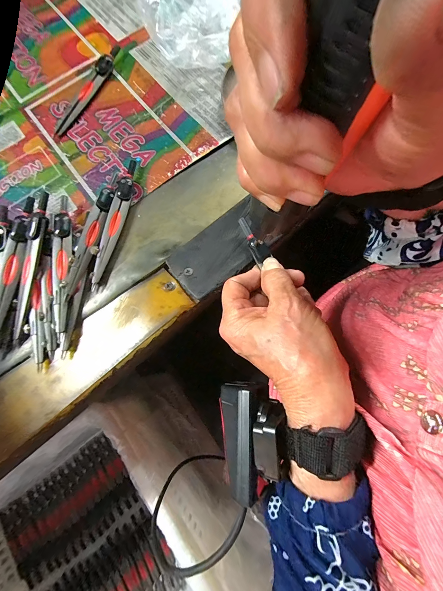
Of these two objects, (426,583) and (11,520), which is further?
(11,520)

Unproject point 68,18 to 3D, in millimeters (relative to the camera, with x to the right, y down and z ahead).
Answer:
(-191, -346, 317)

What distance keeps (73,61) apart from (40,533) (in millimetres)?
700

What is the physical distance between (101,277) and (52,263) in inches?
1.66

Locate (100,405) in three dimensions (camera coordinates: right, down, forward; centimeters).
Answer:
(-15.3, 13.9, 32.0)

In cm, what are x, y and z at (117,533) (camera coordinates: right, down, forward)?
(-17.5, 40.2, 42.7)

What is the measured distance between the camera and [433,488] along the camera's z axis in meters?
0.12

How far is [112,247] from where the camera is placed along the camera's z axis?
0.23 meters

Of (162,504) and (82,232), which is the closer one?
(82,232)

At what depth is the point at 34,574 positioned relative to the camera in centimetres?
42.0

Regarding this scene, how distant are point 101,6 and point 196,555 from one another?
25.88 inches

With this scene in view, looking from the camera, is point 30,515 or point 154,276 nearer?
point 154,276

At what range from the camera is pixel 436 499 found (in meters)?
0.11

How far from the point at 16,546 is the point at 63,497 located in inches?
4.02

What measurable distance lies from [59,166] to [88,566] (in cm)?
59.8

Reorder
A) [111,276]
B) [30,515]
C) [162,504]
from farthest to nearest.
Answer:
[30,515]
[162,504]
[111,276]

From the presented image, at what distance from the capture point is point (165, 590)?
0.40 meters

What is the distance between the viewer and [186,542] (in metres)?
0.28

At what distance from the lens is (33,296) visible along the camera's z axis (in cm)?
21.6

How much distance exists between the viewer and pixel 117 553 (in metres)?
0.42

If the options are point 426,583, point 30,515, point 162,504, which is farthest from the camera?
point 30,515

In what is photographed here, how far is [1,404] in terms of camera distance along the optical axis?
20.3 cm

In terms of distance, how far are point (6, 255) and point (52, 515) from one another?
472 mm
